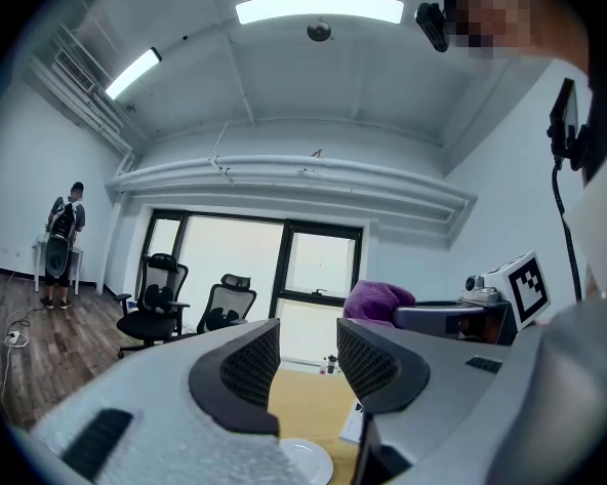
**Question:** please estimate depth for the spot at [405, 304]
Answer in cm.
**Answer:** 15.4

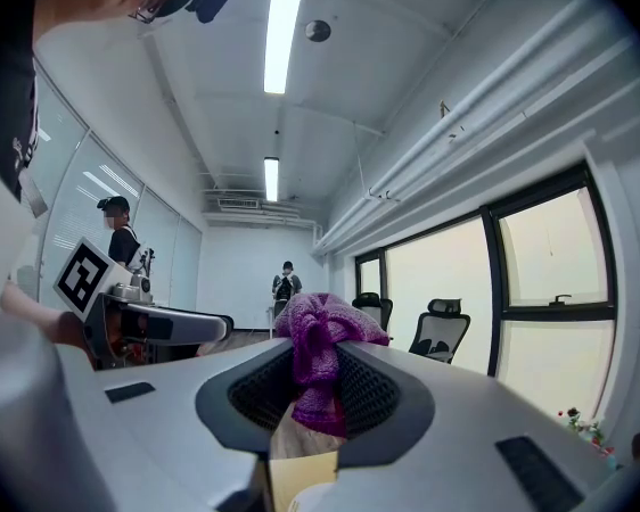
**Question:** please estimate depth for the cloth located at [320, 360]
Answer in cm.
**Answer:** 8.6

